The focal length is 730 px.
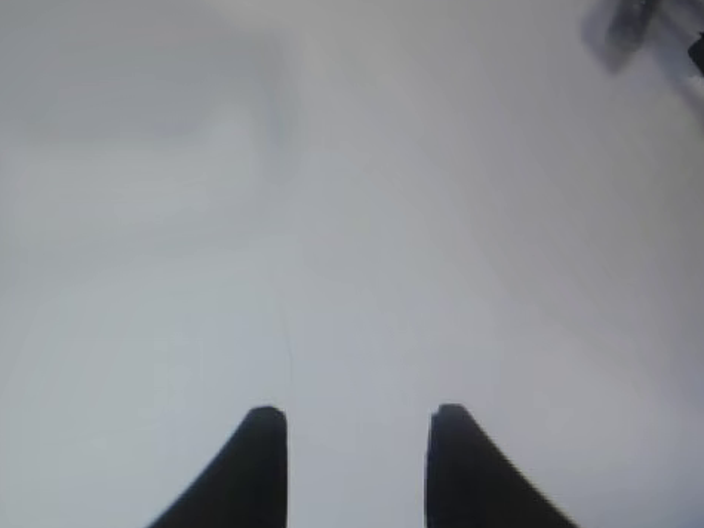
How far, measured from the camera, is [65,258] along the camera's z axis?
34.4 cm

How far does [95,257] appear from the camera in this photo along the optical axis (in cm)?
34.4

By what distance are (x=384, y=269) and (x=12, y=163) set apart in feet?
0.589

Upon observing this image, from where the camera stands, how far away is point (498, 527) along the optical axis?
8.2 cm

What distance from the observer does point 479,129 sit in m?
0.330

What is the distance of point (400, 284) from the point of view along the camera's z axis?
34.1 cm

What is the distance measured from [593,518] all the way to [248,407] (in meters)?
0.174

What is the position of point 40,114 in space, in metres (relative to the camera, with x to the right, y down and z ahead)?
(-0.143, -0.068, 0.336)

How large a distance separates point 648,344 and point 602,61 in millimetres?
131

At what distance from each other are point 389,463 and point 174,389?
0.110 meters

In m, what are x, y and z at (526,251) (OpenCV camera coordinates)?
(0.081, -0.006, 0.337)

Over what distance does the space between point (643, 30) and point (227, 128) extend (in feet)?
0.618

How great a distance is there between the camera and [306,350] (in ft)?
1.137

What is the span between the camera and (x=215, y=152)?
335 mm

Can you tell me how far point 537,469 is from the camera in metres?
0.352

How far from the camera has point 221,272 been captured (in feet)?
1.124

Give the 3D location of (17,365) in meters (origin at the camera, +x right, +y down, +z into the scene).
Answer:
(-0.161, 0.049, 0.352)

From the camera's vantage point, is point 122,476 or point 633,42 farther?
point 122,476

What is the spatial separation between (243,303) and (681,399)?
0.689 feet
